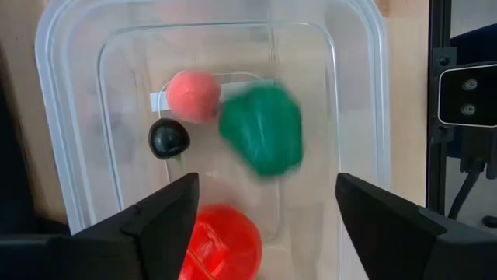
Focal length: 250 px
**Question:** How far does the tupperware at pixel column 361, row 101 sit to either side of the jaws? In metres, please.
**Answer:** right 0.081

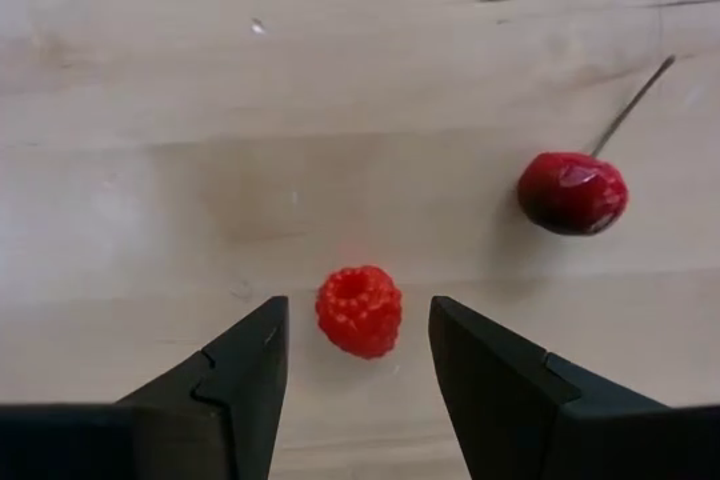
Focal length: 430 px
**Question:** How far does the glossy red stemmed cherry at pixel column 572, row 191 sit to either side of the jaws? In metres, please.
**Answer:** right 0.049

